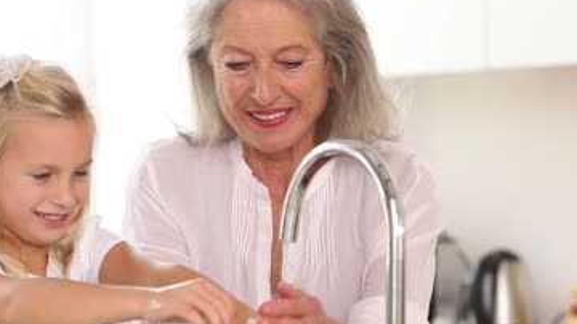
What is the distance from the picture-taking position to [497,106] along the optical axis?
399 cm

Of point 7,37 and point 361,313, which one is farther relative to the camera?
point 7,37

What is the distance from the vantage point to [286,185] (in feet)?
7.10

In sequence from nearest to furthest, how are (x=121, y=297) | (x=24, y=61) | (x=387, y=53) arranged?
1. (x=121, y=297)
2. (x=24, y=61)
3. (x=387, y=53)

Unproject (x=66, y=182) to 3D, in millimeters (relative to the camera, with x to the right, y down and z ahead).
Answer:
(-268, 24, 2015)

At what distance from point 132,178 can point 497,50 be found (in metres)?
1.55

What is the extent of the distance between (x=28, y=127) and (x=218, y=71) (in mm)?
246

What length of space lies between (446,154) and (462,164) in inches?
2.2

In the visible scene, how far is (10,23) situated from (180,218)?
6.17 feet

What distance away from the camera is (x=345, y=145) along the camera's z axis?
1551mm

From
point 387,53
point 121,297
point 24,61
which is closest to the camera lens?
point 121,297

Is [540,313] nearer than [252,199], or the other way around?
[252,199]

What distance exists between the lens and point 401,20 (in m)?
3.70

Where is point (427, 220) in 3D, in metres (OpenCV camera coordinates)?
(0.18, 0.07, 2.12)

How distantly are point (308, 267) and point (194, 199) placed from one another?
17 centimetres

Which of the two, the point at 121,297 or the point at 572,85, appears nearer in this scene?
the point at 121,297

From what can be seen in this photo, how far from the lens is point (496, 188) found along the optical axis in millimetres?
3992

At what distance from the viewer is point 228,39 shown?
206 centimetres

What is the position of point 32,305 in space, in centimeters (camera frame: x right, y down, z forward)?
(-28, 16, 183)

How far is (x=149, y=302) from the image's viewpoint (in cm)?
172

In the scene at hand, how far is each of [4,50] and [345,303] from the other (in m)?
2.00

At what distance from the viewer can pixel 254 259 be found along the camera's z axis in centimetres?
212

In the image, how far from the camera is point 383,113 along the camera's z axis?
219cm
